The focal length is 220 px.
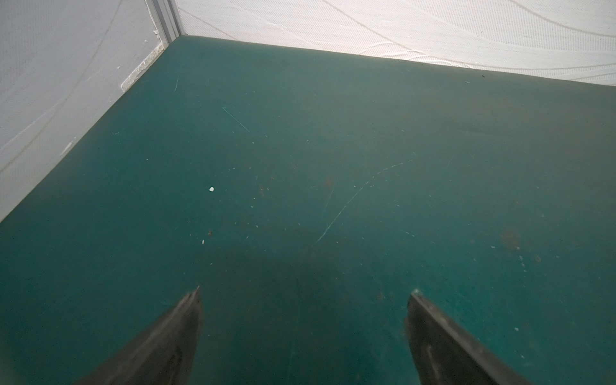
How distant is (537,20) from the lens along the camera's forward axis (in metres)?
0.308

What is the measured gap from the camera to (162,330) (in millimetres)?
77

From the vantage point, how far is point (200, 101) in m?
0.260

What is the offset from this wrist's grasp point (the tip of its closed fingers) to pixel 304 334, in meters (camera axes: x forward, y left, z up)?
(0.037, 0.001, -0.034)

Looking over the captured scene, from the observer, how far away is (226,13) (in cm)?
34.0

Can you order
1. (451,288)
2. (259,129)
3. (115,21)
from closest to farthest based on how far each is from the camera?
1. (451,288)
2. (259,129)
3. (115,21)

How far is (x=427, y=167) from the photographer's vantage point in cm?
21.8

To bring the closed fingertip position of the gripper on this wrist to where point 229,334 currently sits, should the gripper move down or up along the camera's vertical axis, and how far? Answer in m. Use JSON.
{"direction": "down", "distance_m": 0.033}

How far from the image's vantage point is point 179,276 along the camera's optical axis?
14.6cm

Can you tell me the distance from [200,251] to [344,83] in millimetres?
262

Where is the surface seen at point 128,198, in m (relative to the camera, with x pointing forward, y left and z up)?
(0.179, 0.148, -0.008)

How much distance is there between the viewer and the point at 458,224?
183 mm

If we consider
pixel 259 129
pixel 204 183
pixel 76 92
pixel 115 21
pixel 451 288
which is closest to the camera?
pixel 451 288

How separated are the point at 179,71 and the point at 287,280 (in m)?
0.308

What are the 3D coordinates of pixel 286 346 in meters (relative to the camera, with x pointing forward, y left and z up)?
(0.128, 0.011, -0.089)

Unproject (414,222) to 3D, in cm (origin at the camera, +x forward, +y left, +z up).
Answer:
(18.1, -9.1, -2.7)

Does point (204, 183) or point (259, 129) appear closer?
point (204, 183)

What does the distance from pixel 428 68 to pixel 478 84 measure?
0.241 ft

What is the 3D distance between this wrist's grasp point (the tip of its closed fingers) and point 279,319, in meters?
0.051

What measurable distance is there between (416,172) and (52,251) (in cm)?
30.1

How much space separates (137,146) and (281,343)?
21.7 centimetres

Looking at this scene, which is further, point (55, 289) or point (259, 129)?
point (259, 129)

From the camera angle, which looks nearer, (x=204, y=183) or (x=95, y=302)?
(x=95, y=302)

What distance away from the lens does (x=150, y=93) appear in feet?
0.881

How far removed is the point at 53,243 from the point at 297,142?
0.206m

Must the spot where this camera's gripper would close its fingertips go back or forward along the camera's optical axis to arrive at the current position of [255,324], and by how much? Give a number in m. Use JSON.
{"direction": "forward", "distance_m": 0.038}

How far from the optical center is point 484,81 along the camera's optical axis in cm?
32.5
